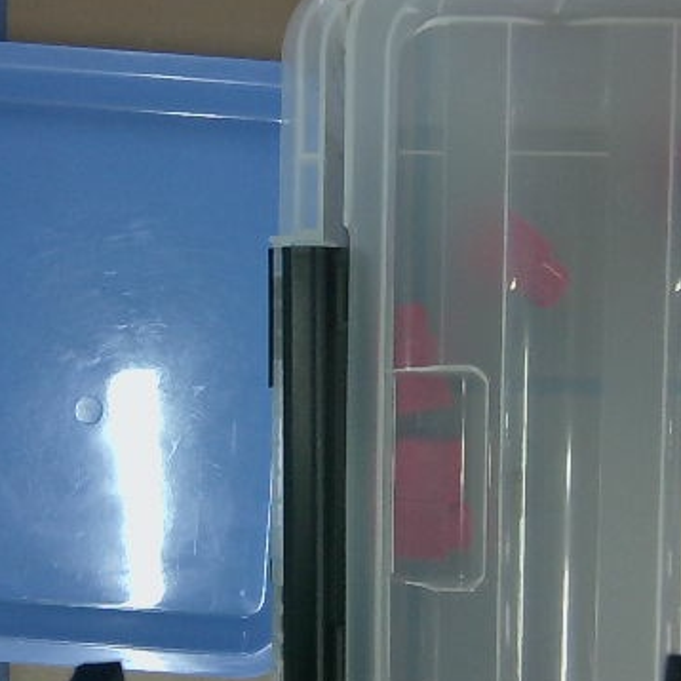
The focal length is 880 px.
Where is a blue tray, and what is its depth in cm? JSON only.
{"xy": [46, 495], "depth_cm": 50.4}
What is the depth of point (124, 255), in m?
0.497
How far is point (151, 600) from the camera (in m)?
0.507
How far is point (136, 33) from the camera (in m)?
0.492
